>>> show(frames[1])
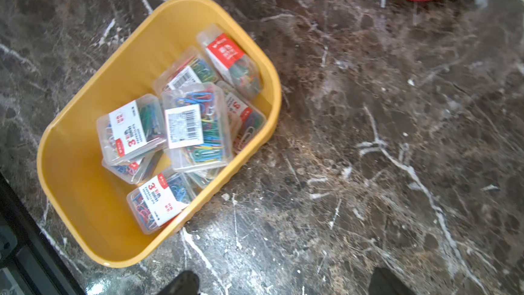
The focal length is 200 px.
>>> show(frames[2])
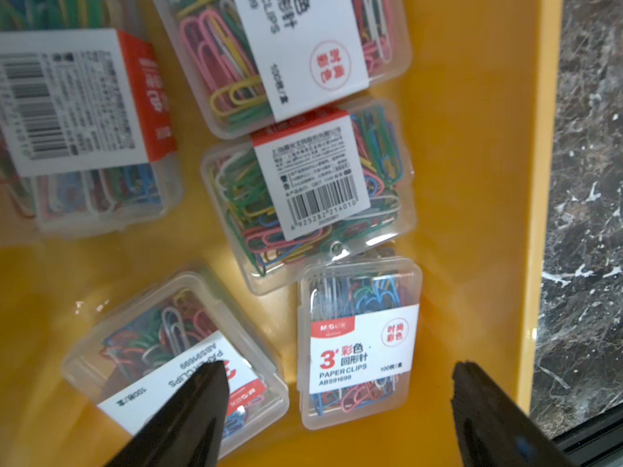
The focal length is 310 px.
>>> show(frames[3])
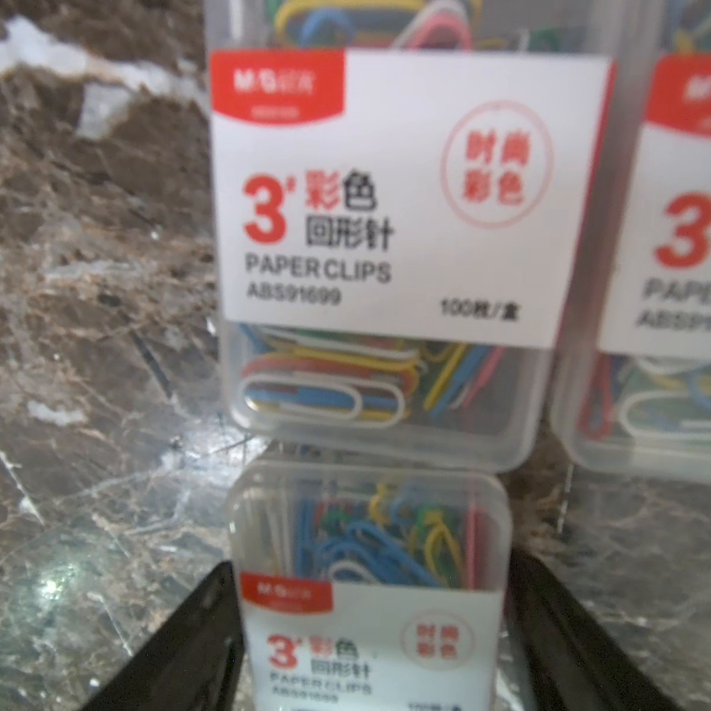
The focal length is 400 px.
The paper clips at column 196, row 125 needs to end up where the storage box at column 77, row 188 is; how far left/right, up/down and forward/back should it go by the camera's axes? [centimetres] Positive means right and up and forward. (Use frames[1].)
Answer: -14.8, -5.6, +4.3
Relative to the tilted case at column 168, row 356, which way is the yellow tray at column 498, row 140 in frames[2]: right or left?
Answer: right
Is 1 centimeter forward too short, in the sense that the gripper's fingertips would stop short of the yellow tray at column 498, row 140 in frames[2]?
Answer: yes
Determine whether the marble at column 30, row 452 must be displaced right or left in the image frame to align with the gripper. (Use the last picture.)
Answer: right
